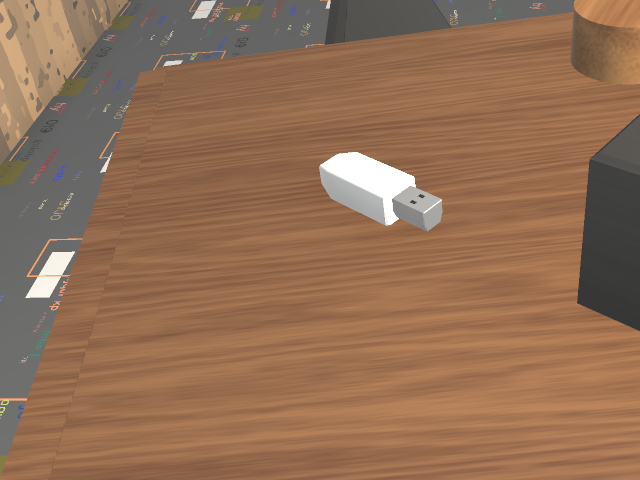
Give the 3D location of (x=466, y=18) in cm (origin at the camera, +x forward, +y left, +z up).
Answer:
(96.4, -17.5, 26.4)

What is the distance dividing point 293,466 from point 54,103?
841 millimetres

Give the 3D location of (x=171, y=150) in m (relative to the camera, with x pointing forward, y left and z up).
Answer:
(0.285, 0.052, 0.032)

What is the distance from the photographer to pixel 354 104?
0.962 feet

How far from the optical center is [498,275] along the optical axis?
21.2 cm

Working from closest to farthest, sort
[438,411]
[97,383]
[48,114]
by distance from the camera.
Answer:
[438,411]
[97,383]
[48,114]

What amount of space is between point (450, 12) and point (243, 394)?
870 millimetres

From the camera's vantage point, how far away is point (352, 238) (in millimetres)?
232

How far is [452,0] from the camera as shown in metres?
1.011

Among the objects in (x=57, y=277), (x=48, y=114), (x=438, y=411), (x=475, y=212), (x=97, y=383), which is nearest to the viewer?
(x=438, y=411)

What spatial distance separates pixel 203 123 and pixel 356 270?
106 mm

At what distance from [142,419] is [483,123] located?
5.92 inches

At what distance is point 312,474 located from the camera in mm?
171

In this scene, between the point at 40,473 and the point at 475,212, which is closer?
the point at 40,473

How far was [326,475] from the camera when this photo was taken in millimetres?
170

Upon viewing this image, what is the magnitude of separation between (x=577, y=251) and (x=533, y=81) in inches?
3.76

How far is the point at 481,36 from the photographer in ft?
1.059

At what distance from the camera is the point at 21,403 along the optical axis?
56.6cm

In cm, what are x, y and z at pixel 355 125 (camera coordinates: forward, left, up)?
(28.1, -1.2, 4.0)

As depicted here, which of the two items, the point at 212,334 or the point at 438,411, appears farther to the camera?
the point at 212,334

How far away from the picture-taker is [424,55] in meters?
0.316

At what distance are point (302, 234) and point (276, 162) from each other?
4.2cm
